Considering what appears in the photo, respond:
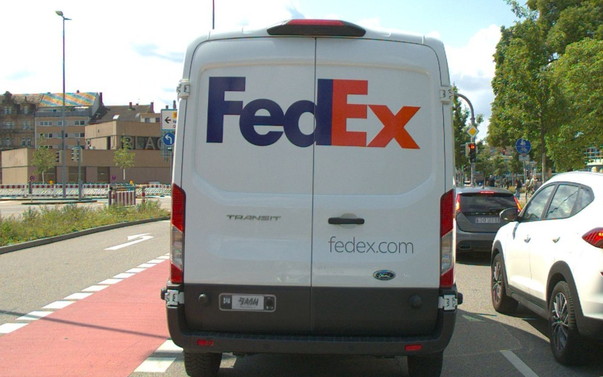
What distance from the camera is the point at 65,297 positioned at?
9926 mm

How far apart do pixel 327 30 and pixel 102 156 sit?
256 feet

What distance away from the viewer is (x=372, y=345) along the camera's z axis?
4812mm

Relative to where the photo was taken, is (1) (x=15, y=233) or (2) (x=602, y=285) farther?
(1) (x=15, y=233)

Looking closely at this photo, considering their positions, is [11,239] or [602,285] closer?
[602,285]

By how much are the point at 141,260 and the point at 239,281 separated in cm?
992

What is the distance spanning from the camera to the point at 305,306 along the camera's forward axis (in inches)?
188

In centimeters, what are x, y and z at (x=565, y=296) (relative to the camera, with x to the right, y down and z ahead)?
(232, 91, 650)

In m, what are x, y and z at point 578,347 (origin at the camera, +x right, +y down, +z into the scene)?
(2.29, 1.25, 6.09)

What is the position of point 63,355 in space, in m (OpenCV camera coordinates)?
(-2.08, 1.40, 6.69)

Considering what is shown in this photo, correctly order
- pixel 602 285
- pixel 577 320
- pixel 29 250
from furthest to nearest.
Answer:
pixel 29 250 > pixel 577 320 > pixel 602 285

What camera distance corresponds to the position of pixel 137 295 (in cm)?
1009

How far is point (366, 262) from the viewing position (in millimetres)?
4858

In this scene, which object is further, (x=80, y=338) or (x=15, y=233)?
(x=15, y=233)

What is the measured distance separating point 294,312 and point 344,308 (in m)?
0.35

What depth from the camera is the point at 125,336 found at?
754 centimetres

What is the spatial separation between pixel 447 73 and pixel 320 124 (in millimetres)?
920

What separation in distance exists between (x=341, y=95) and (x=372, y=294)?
1.26 m

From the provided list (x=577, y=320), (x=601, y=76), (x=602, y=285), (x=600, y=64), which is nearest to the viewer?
(x=602, y=285)

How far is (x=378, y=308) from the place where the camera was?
477cm

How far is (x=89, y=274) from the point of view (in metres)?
12.4

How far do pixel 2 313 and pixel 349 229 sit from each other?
5.53m

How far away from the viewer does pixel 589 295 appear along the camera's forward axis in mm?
6015
